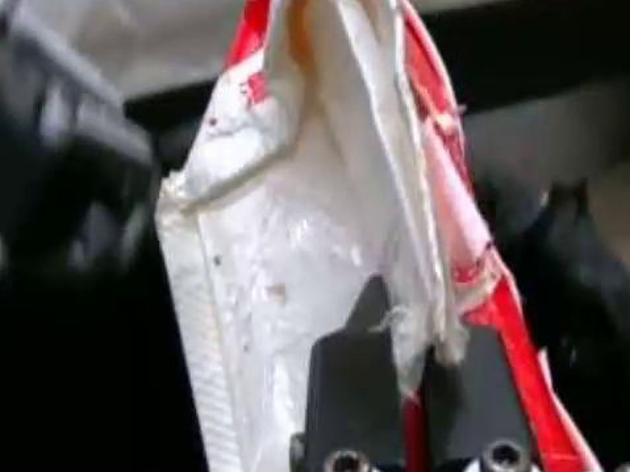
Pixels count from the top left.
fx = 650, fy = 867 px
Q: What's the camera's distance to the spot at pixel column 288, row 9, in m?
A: about 0.149 meters
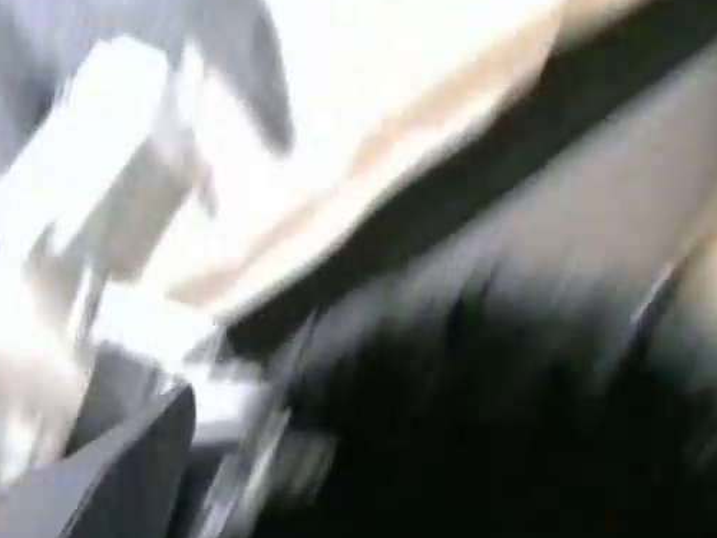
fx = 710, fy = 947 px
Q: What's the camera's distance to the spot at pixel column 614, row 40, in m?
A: about 0.843 meters
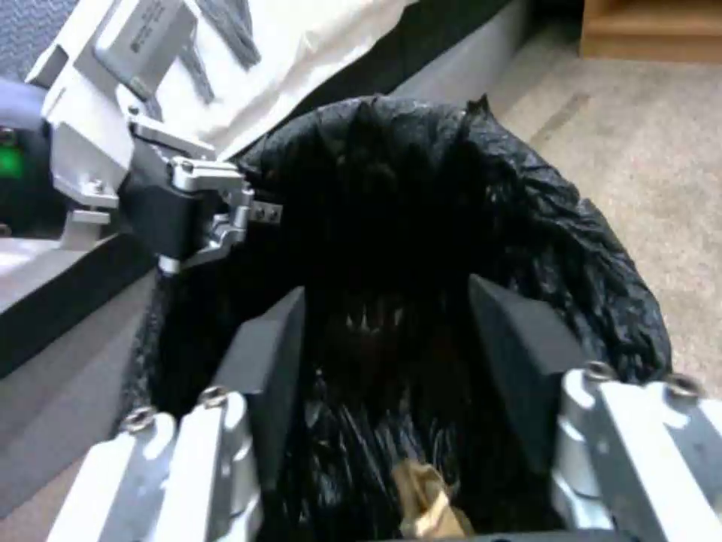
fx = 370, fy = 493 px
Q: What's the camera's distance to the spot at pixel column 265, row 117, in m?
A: about 0.531 meters
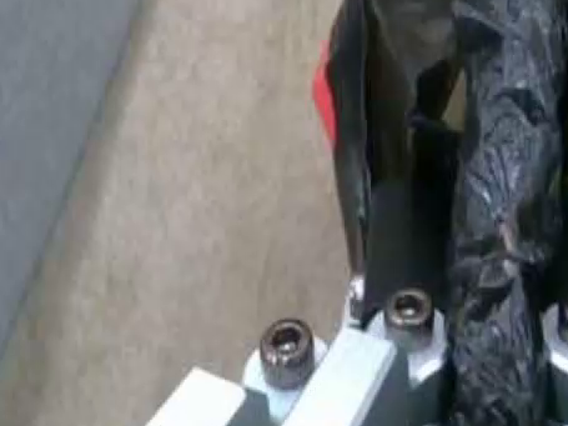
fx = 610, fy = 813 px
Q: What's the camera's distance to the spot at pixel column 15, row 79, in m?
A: about 0.463 meters
